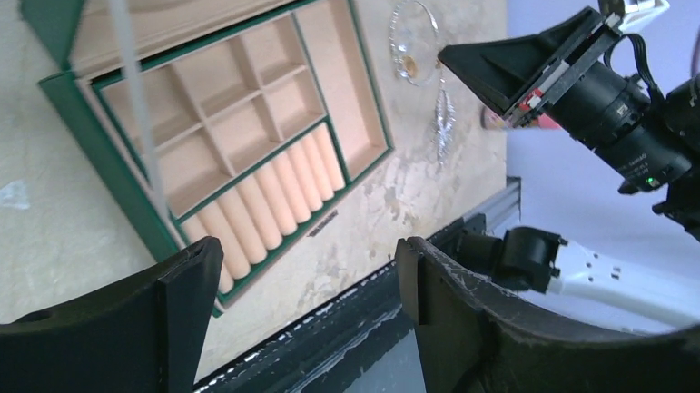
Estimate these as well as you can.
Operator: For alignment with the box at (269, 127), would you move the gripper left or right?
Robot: Left.
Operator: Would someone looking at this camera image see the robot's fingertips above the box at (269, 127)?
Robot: No.
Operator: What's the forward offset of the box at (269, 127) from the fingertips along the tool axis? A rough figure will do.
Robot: Roughly 6 inches.
